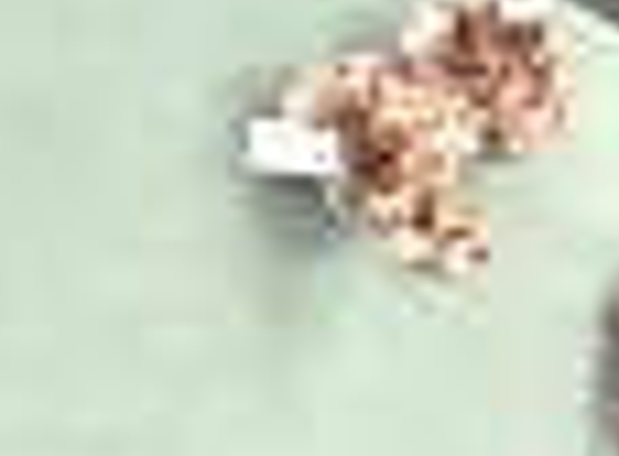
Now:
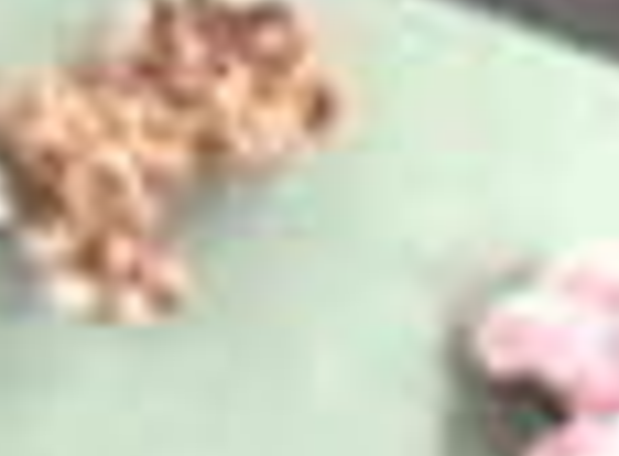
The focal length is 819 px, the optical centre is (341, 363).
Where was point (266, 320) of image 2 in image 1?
[477, 277]
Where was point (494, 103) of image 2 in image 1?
out of view
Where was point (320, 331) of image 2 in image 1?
[513, 290]
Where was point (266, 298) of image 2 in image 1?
[477, 259]
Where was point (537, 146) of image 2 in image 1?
out of view
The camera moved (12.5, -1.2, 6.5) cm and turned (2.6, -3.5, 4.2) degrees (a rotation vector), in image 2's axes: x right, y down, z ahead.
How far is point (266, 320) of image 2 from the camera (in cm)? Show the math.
Match in image 1: (477, 277)
Lens distortion: small
Corrected for the turn = (477, 277) rotated by (-2.6, 3.5, -4.2) degrees = (523, 302)
Parallax in x = 523 - 266 = 257 px
Pixels from centre = 523 - 341 = 182 px
Depth = (focal length * move right - pixels from centre * move ahead) / parallax = (819 * 12.5 - 182 * 6.5) / 257 = (10237.5 - 1183) / 257 = 9054.5 / 257 = 35.2 cm
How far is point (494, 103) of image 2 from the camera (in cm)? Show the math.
Match in image 1: out of view, so can't triangulate
Estimated depth: about 41.2 cm
